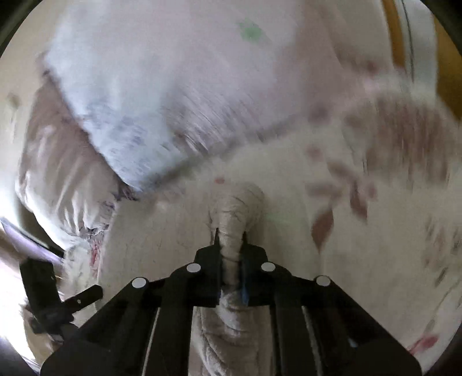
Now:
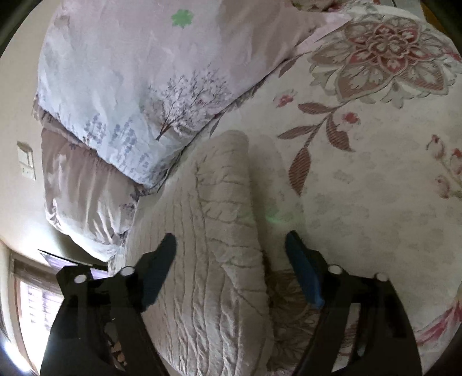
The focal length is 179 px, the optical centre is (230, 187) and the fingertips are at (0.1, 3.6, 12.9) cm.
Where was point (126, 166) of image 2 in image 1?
[119, 162]
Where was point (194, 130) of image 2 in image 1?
[209, 151]
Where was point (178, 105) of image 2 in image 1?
[203, 119]
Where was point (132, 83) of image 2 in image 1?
[164, 77]
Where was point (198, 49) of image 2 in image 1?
[253, 70]
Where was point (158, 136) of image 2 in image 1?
[167, 144]
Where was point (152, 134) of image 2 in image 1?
[162, 139]
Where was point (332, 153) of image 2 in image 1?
[351, 217]
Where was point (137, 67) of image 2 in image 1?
[178, 61]
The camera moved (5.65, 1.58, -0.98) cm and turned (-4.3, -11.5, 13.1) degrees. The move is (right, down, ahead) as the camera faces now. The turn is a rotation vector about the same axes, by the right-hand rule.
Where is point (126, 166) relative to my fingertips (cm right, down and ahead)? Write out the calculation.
Same point in image 1: (119, 162)
Lens distortion: large, but it has little effect on this depth
Corrected for the turn = (119, 162) rotated by (4.3, 11.5, -13.1) degrees = (159, 171)
Disparity in x = 159 − 126 = 33 px
Pixels from centre = 159 − 230 = -71 px
Depth = (focal length × move right − pixels from centre × move ahead) ÷ disparity = (179 × 5.65 − (-71) × (-0.98)) ÷ 33 = (1011.35 − 69.58) ÷ 33 = 941.77 ÷ 33 = 28.5 cm
Right of the camera ≈ -19.0 cm
Down from the camera ≈ -3.9 cm
Offset = (right, down, depth) − fingertips = (-19.0, -3.9, 28.5) − (0.1, 3.6, 12.9) = (-19.1, -7.5, 15.6) cm
Is that point where the fingertips would close? no
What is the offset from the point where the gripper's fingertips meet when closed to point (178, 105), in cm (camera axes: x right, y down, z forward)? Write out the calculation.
Same point in image 1: (203, 119)
Lens distortion: too large to triangulate
Depth ≈ 20.7 cm
Right of the camera ≈ -6.8 cm
Down from the camera ≈ -10.7 cm
Offset = (right, down, depth) − fingertips = (-6.8, -10.7, 20.7) − (0.1, 3.6, 12.9) = (-6.9, -14.3, 7.8) cm
Is that point where the fingertips would close? no
